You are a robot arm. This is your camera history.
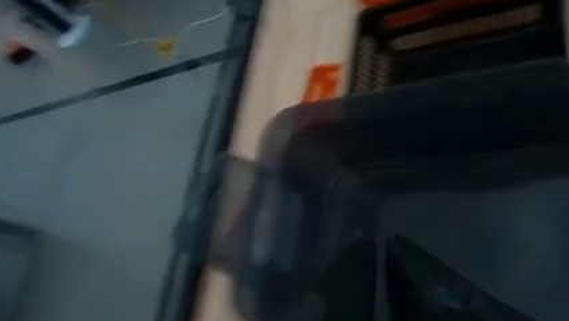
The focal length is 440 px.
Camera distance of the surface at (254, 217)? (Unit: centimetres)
28.2

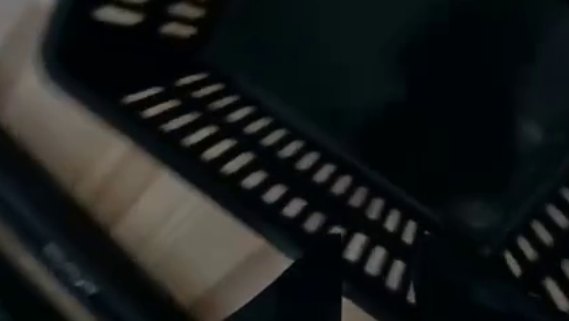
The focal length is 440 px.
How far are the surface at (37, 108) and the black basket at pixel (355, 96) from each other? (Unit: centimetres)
13.3

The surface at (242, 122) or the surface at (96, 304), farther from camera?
surface at (96, 304)

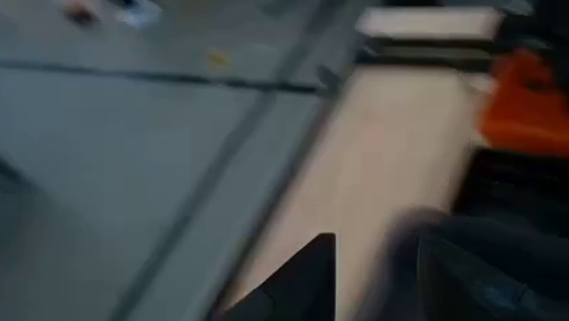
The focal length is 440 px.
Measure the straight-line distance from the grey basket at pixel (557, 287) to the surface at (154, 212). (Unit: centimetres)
199.2

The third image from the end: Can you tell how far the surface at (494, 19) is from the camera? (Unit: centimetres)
34.5

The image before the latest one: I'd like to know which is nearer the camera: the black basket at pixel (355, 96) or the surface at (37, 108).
black basket at pixel (355, 96)

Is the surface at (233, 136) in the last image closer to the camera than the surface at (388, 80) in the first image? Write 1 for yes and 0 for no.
0

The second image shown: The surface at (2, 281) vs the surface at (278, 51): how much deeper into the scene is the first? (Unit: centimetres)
6.3

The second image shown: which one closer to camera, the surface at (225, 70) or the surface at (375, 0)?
surface at (375, 0)

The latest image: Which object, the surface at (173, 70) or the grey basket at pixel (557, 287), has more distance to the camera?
surface at (173, 70)

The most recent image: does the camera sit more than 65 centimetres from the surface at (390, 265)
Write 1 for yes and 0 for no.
0

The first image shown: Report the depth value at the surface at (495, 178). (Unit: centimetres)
29.9

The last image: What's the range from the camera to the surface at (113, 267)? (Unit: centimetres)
196.6

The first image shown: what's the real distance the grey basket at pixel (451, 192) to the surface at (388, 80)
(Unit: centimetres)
11.7

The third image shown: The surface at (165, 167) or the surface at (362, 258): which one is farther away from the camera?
surface at (165, 167)

